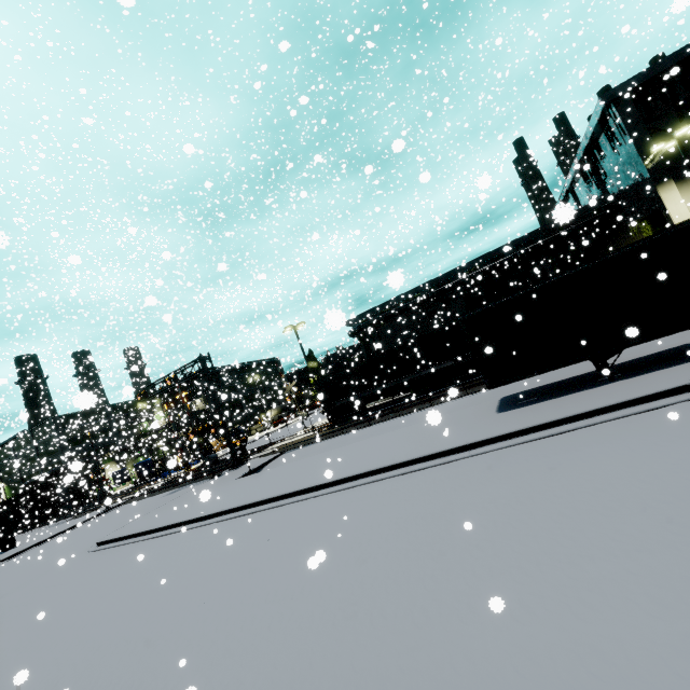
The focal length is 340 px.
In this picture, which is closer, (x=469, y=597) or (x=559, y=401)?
(x=469, y=597)

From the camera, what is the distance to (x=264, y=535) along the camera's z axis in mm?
9898

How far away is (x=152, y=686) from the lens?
5.24m

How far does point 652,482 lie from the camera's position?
5.47m

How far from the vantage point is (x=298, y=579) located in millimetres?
6707

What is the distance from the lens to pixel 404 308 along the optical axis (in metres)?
42.1

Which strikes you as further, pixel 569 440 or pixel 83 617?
pixel 83 617

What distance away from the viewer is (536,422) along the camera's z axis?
9.55 meters

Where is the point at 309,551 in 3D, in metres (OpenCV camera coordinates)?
(-0.79, 4.64, 7.75)

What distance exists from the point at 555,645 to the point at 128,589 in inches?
439

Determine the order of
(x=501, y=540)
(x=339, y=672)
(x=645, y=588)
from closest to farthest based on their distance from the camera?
(x=645, y=588), (x=339, y=672), (x=501, y=540)

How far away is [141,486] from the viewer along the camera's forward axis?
43.8 m

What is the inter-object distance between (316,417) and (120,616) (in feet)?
139

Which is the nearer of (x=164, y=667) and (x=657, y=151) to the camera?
(x=164, y=667)

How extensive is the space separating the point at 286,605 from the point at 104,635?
192 inches

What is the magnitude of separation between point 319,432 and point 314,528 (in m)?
18.0

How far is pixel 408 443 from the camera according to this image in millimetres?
12898

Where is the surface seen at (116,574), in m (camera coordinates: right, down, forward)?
(-7.74, 7.78, 11.71)

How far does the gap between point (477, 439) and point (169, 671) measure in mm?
8447

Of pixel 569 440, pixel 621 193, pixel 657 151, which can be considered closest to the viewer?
pixel 569 440

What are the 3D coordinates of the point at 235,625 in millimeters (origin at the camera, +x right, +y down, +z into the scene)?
(-1898, 4872, 5984)

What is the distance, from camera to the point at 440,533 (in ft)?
21.0

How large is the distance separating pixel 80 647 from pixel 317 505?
19.9 ft
